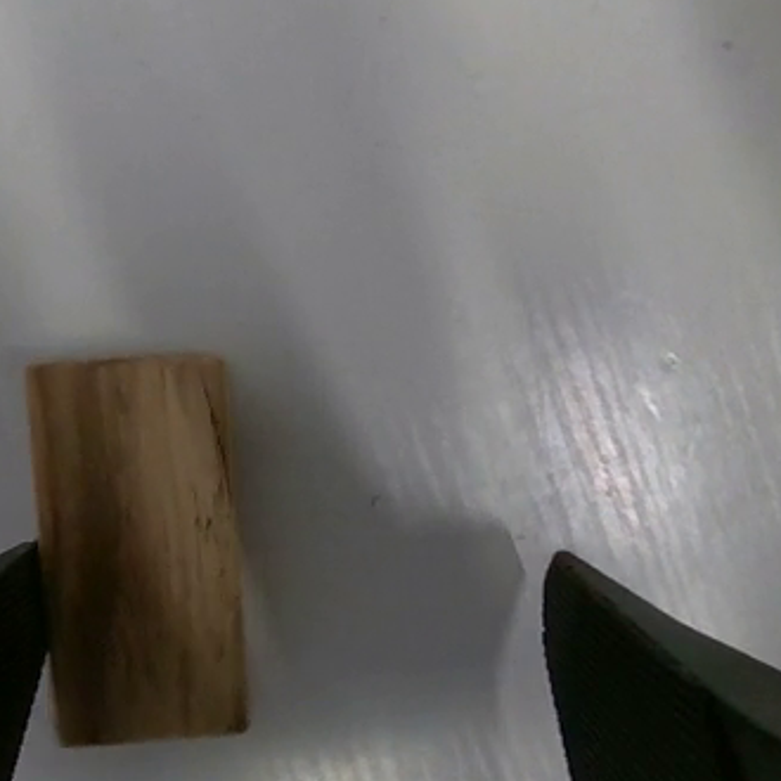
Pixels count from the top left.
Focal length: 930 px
(1) The gripper must shift which way to line up with the block seen at column 131, row 431, left or right?
Solution: left
(2) Project the fingertip-to-block seen at column 131, row 431 vector onto the approach axis: how long is it? Answer in centimetres.
Solution: 1
